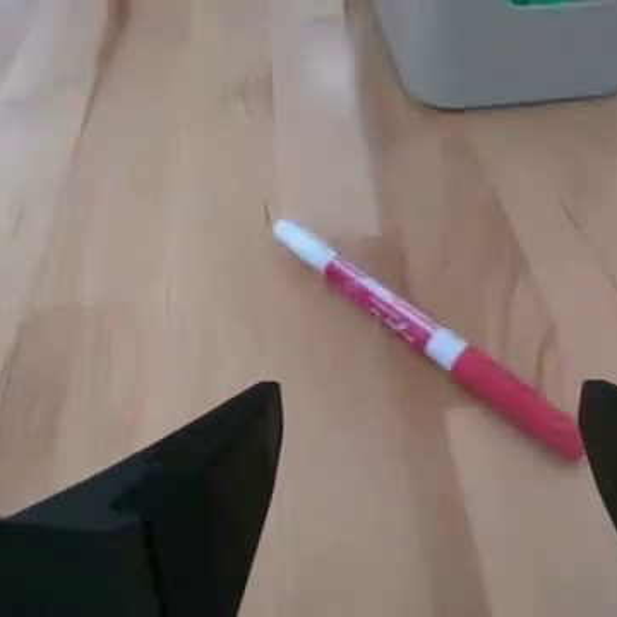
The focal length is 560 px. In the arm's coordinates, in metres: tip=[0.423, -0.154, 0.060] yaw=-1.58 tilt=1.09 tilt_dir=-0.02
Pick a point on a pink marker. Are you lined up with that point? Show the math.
Pink marker: pixel (424, 340)
Where the gripper would land, going straight down: (419, 529)
Error right in the picture ≈ 0.002 m
Error up in the picture ≈ 0.058 m
Picture right, in the arm's axes = (cos(yaw), sin(yaw)) = (cos(-1.58), sin(-1.58)) = (-0.009, -1.000)
Picture up, in the arm's axes = (-sin(yaw), cos(yaw)) = (1.000, -0.009)
Move = error right × picture right + error up × picture up = 0.002 × (-0.009, -1.000) + 0.058 × (1.000, -0.009) = (0.058, -0.003) m
Target = tip + move = (0.423, -0.154) + (0.058, -0.003) = (0.481, -0.157) m
Length of the move = √(0.058² + (-0.003)²) = 0.058 m
Lined up (within 0.02 m)? 0.058 ≥ 0.02, so no
